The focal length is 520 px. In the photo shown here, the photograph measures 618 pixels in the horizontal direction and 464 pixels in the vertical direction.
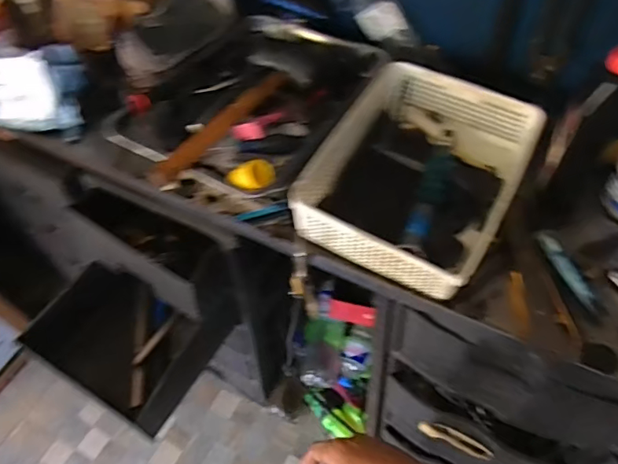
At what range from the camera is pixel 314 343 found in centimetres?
138.9

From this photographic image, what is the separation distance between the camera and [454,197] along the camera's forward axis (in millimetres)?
741

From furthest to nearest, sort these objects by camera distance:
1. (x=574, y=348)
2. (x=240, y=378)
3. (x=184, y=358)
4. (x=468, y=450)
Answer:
(x=240, y=378)
(x=184, y=358)
(x=468, y=450)
(x=574, y=348)

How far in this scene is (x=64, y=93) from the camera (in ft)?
2.83

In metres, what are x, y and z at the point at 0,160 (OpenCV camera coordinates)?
(-0.629, -0.145, 1.062)

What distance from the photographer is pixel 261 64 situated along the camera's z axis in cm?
82.2

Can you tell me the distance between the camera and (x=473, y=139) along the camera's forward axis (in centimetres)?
82.1

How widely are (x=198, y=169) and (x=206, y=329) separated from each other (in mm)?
413

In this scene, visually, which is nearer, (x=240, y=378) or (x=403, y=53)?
(x=403, y=53)

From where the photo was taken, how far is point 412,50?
2.912ft

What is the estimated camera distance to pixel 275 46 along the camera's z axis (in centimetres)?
83.9

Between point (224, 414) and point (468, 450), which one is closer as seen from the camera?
point (468, 450)

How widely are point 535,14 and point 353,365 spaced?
0.88 m

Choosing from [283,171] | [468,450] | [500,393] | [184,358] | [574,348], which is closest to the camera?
[574,348]

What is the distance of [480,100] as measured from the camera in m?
0.79

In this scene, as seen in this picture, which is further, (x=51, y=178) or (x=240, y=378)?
(x=240, y=378)

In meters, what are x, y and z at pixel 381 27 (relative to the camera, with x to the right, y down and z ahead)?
(0.123, -0.346, 0.880)

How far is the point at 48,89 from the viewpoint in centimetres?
85.0

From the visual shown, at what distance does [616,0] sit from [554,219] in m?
0.30

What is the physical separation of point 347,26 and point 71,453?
1272 millimetres

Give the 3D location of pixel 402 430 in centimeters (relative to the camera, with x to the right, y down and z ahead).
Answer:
(21.2, 45.1, 118.4)

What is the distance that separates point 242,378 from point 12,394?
0.68m

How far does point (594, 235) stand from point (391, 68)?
1.263ft
